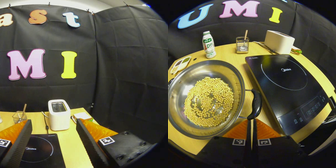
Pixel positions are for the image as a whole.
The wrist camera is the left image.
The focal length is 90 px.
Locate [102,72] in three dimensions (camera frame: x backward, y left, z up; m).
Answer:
(-1.024, -0.220, 0.147)

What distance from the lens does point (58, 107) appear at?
0.549 meters

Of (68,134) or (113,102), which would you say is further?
(113,102)

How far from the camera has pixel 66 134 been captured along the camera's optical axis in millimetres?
473

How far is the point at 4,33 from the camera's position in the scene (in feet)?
1.569

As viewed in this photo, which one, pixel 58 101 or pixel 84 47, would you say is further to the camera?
pixel 84 47

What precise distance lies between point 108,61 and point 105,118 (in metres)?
0.731

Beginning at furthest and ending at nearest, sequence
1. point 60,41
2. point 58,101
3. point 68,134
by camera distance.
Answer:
1. point 60,41
2. point 58,101
3. point 68,134

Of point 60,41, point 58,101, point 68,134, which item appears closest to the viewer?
point 68,134

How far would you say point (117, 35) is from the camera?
2.701 feet

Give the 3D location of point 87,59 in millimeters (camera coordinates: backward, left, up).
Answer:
(-994, -53, 304)

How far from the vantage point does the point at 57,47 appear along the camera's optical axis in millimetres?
802

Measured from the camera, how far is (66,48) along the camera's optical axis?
0.851 m

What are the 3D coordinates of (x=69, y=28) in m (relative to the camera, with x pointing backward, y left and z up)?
(-0.830, 0.101, 0.708)

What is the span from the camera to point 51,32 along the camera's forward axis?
73.6 cm

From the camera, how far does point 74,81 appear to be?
0.961 meters

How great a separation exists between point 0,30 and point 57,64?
76.4 cm

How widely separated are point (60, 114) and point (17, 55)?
2.313 feet

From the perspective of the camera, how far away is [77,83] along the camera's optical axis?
3.219ft

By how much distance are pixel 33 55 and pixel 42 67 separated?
16.3 centimetres

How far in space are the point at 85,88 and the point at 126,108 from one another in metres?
0.538

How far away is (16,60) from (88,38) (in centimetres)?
84.6

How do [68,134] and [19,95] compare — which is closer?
[68,134]
